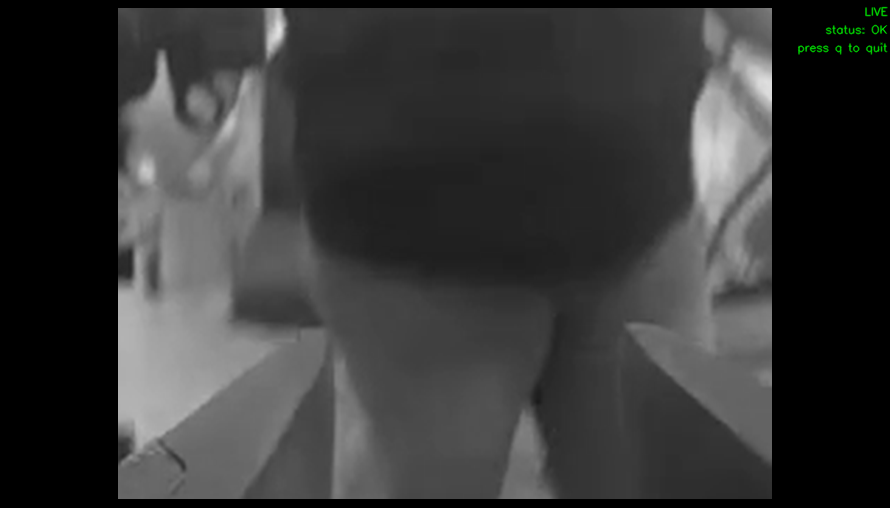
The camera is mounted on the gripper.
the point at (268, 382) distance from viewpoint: 3.5 inches.
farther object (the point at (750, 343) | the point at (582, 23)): The point at (750, 343).
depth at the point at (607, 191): 28.3 inches.
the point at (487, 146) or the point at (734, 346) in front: The point at (487, 146).
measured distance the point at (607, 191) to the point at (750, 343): 76.0 inches.
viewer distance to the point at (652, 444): 3.8 inches.
